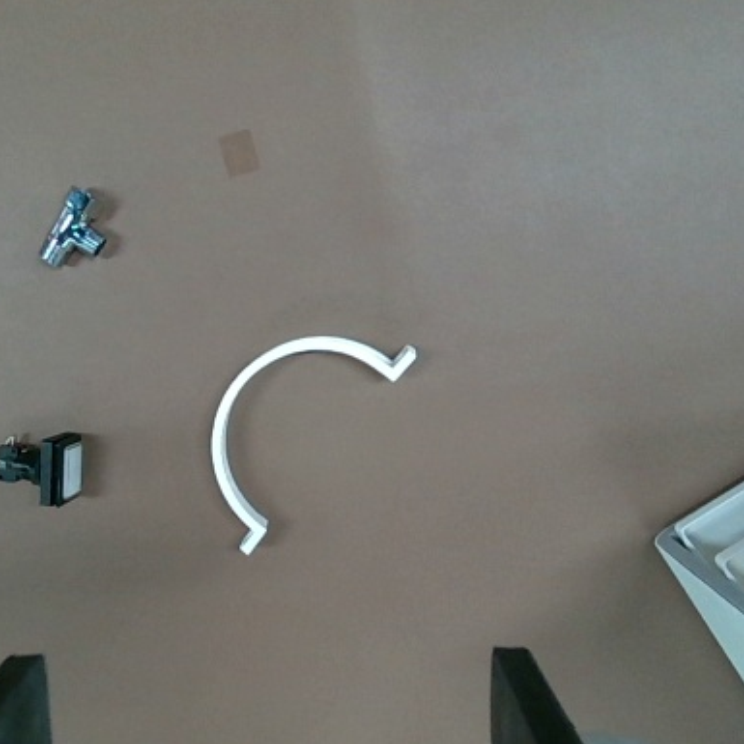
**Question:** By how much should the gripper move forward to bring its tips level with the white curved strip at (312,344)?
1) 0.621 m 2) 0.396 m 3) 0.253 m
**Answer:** 2) 0.396 m

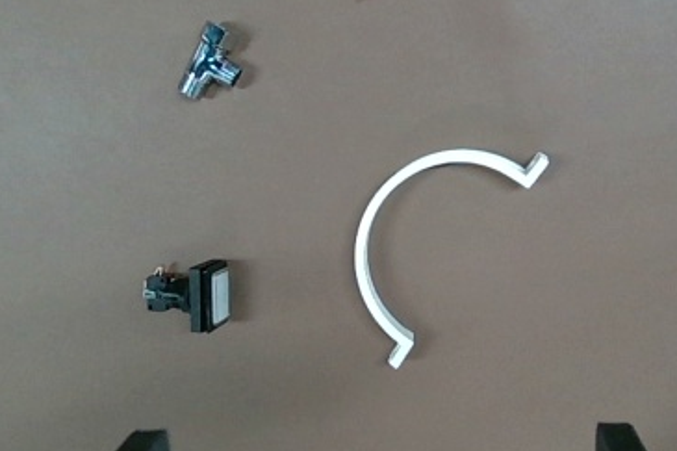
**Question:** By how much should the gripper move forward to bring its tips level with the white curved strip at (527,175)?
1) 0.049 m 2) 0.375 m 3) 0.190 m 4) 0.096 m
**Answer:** 2) 0.375 m

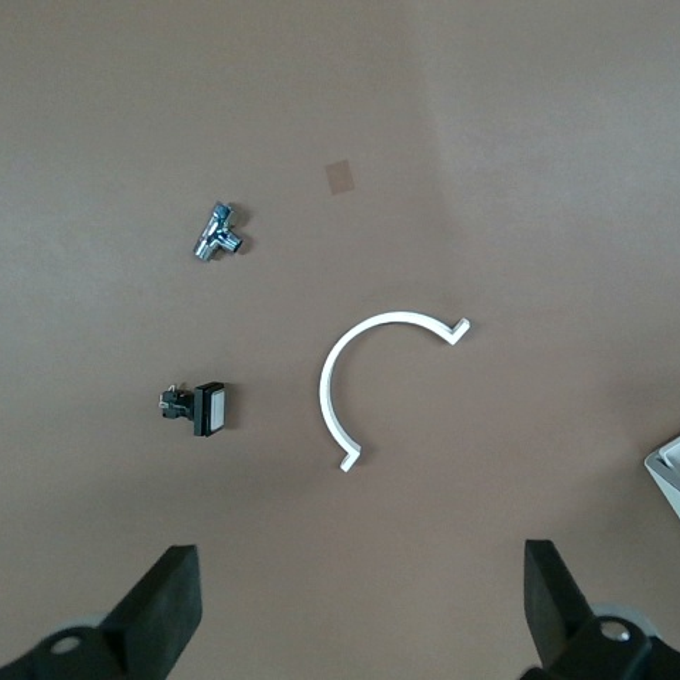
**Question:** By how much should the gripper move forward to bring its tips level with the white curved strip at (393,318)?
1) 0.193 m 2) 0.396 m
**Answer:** 2) 0.396 m

